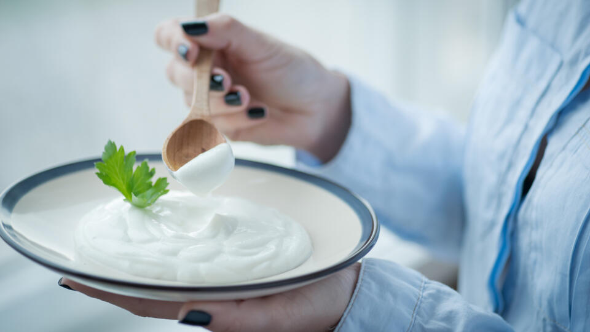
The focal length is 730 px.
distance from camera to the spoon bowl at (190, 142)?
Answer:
Approximately 46.2 centimetres.
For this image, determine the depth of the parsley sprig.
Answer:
Roughly 41.1 centimetres.
